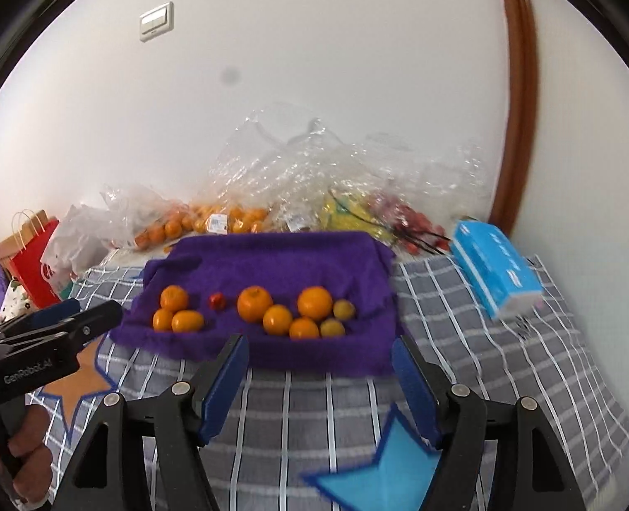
Question: What's the distance between pixel <368, 301> and pixel <295, 83> in m? No need to be exact.
Answer: 0.42

Question: Please tell me the depth of pixel <171, 367> as seen from the camera. Report lengths in m. No need to be exact.
Answer: 0.25

Question: how far away is pixel <281, 103> from the camera in this shot
Report lengths in m. No need to be exact.
Answer: 0.43

Question: What's the depth of pixel <379, 344> in this frame in m? No need to be exact.
Answer: 0.24

